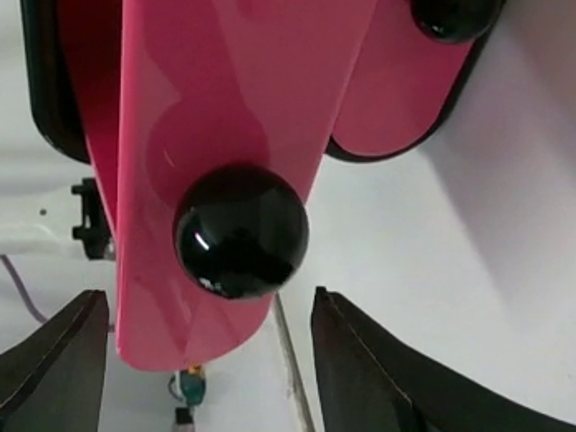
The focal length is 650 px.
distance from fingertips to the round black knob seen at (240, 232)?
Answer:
Approximately 30 mm.
